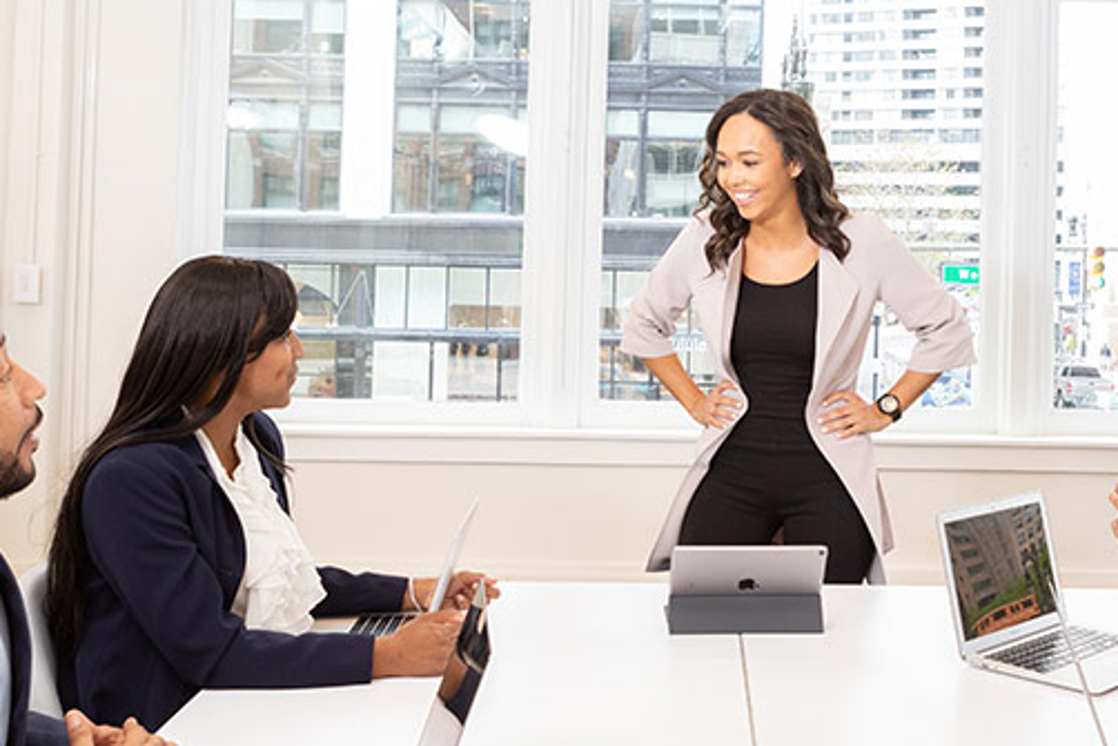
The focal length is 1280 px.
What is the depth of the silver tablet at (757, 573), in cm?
212.7
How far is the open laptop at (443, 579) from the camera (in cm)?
214.5
